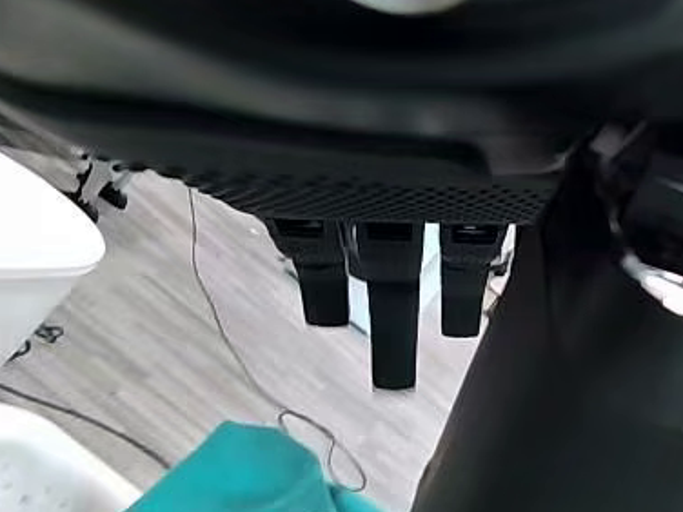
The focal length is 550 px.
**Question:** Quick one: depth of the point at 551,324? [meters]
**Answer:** 0.065 meters.

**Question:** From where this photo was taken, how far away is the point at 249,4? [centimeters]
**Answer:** 5.8 centimeters.

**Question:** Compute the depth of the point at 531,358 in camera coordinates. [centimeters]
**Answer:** 6.7 centimeters.

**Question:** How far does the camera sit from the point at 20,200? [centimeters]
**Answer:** 121.9 centimeters.

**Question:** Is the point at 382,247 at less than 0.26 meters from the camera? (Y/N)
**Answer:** Y.

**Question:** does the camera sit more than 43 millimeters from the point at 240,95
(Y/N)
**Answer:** Y.

